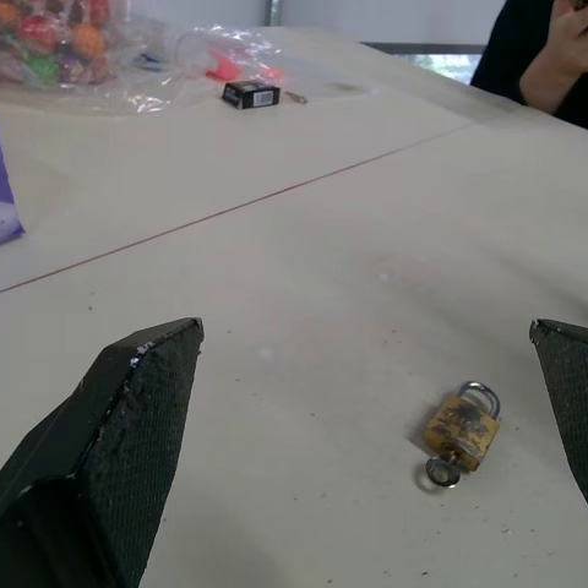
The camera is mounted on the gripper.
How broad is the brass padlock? 0.9 inches
